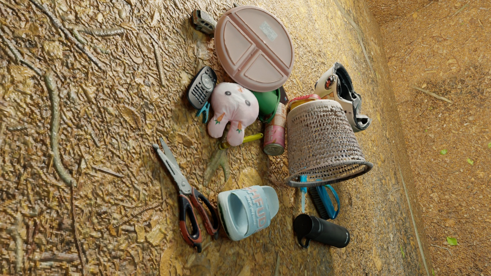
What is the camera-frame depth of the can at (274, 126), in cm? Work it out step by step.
Opposite edges: (279, 102), (276, 155)
Real size parallel to the image plane ~ 14.5 cm
Apparent size = sqrt((279 - 276)**2 + (155 - 102)**2) = 53 px
Focal length ~ 350 px
Depth = focal length * real size / apparent size = 350 * 14.5 / 53 = 95.8 cm
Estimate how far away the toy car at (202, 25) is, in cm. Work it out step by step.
Opposite edges: (191, 16), (215, 28)
Real size parallel to the image plane ~ 6.3 cm
Apparent size = sqrt((215 - 191)**2 + (28 - 16)**2) = 27 px
Depth = focal length * real size / apparent size = 350 * 6.3 / 27 = 81.7 cm
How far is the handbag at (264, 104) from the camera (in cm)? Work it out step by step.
Opposite edges: (265, 91), (266, 123)
Real size parallel to the image plane ~ 8.3 cm
Apparent size = sqrt((266 - 265)**2 + (123 - 91)**2) = 32 px
Depth = focal length * real size / apparent size = 350 * 8.3 / 32 = 90.8 cm
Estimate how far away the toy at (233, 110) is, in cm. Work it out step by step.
Opposite edges: (232, 82), (232, 146)
Real size parallel to the image plane ~ 14.5 cm
Apparent size = 146 - 82 = 64 px
Depth = focal length * real size / apparent size = 350 * 14.5 / 64 = 79.3 cm
